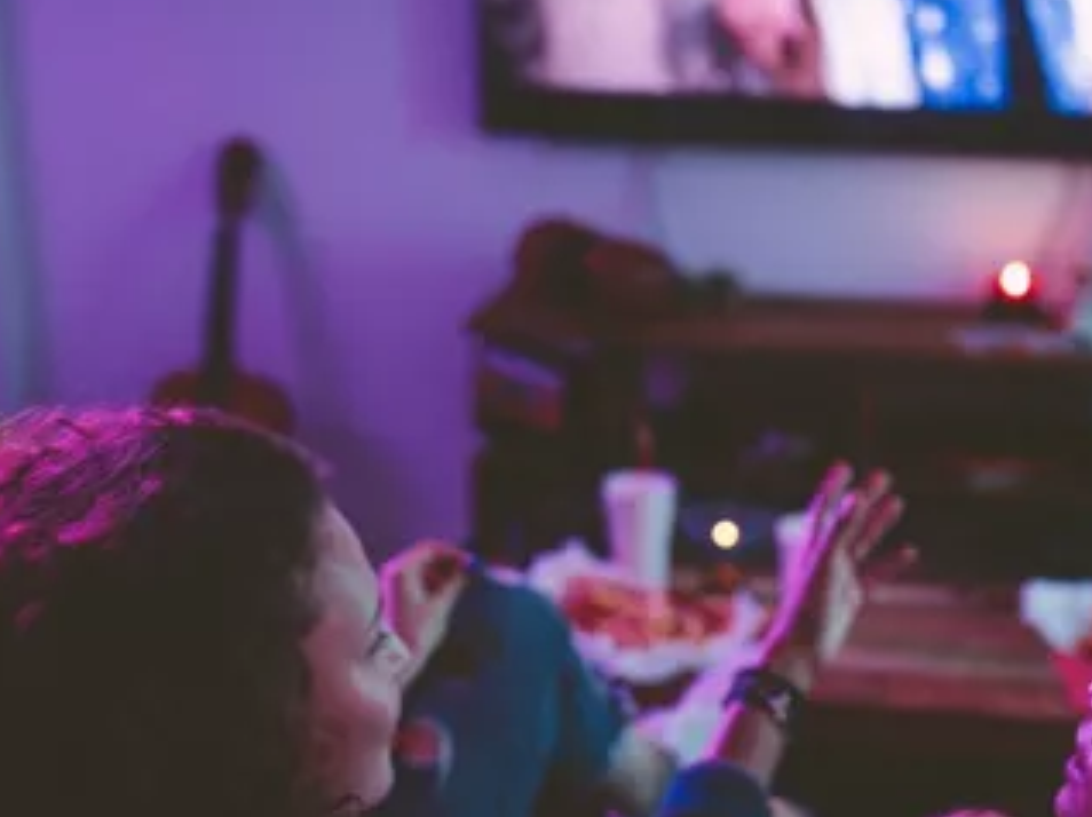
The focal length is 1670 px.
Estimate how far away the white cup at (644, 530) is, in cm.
227.5
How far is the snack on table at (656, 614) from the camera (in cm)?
216.6
